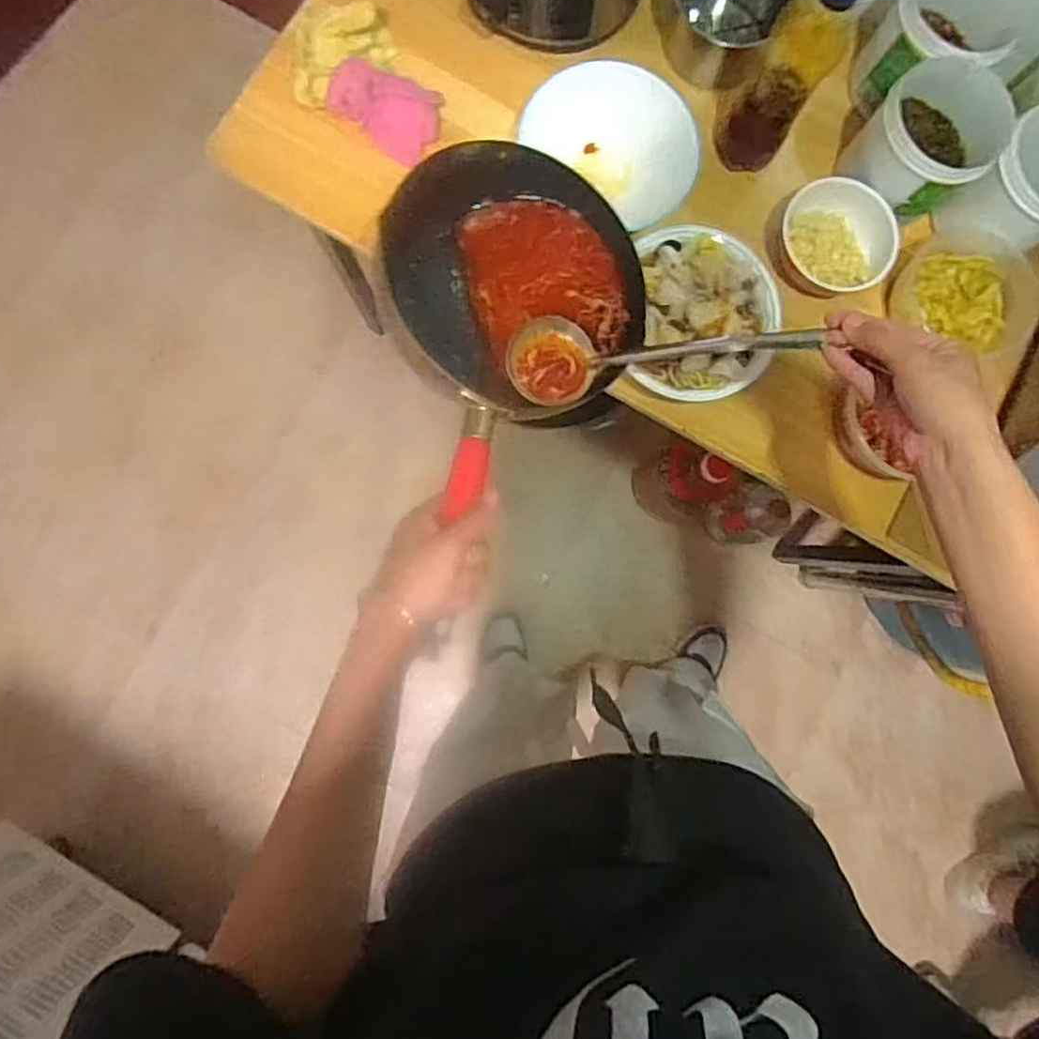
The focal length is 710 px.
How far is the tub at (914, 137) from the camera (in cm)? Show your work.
Edges: (990, 68), (886, 202)
Real size: about 16.4 cm
Apparent size = sqrt((990 - 886)^2 + (202 - 68)^2) = 170 px
Depth = focal length * real size / apparent size = 710 * 16.4 / 170 = 68.5 cm
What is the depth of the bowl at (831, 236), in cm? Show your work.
Edges: (778, 236), (900, 236)
Real size: about 12.4 cm
Apparent size = 900 - 778 = 122 px
Depth = focal length * real size / apparent size = 710 * 12.4 / 122 = 72.2 cm
